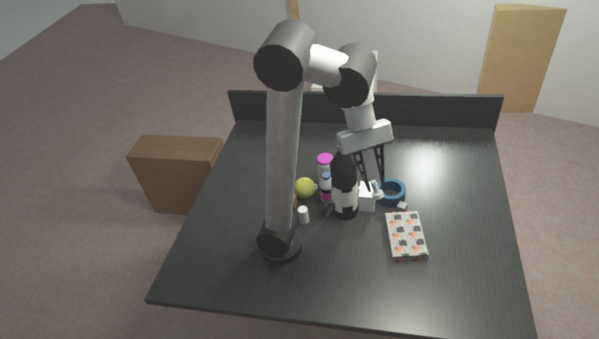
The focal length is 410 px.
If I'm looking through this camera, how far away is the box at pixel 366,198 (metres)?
1.44
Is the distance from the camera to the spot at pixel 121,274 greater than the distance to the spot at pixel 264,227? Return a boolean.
True
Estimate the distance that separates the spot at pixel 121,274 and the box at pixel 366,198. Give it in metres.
1.76
